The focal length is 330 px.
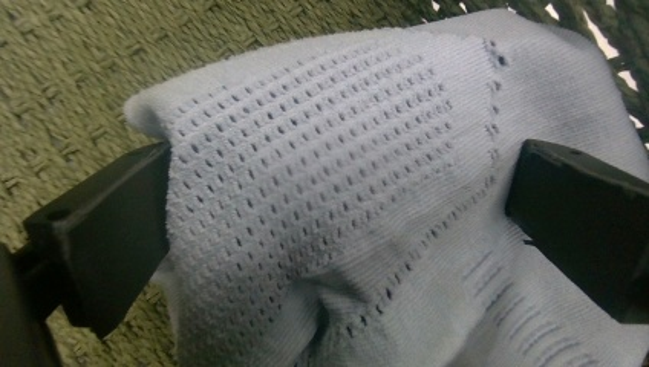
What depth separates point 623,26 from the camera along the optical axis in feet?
0.275

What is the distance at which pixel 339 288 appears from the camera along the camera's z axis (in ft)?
0.235

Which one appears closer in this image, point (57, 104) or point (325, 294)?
point (325, 294)

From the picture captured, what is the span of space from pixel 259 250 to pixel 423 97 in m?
0.048

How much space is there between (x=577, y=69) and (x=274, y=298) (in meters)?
0.089

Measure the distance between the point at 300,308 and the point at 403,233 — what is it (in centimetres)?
2.8

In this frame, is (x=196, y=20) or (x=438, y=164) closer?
(x=438, y=164)

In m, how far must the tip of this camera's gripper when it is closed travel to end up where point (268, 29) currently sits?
0.084

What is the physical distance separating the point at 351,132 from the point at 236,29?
10.9cm

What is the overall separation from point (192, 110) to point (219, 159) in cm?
1.1

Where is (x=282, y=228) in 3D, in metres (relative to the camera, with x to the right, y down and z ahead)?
(-0.009, 0.009, 0.068)

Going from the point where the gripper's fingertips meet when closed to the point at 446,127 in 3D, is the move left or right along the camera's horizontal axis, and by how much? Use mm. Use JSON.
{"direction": "right", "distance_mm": 22}

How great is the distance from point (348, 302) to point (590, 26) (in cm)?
8.8

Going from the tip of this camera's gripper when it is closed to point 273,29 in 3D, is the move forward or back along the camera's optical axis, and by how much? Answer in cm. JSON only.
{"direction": "forward", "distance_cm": 4.4}

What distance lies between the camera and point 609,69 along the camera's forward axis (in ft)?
0.266

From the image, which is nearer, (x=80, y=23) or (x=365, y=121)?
(x=365, y=121)

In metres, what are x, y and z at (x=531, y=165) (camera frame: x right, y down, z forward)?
(0.049, -0.004, 0.077)

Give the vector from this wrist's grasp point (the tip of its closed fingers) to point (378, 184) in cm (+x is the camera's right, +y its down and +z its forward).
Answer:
(0.7, 0.5, -3.8)

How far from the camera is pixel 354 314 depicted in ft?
0.237

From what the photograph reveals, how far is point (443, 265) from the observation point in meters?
0.079

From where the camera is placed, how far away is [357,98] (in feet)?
0.227

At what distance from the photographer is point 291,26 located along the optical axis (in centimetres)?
15.2

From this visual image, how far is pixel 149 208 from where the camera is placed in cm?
6.6

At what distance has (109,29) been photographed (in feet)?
0.459

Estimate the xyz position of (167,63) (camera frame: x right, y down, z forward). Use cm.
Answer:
(-6.8, -5.2, 14.3)
